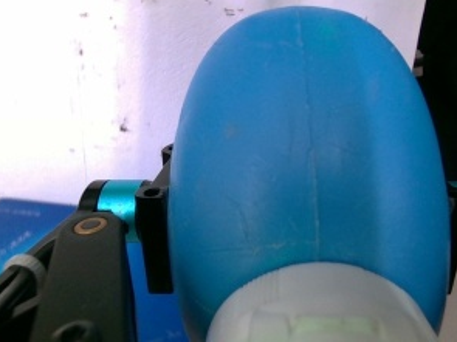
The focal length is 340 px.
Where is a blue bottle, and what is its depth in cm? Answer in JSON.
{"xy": [305, 163], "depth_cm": 6.8}
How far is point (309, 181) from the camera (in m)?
0.07
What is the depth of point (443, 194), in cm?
7.3
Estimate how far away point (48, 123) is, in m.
0.32
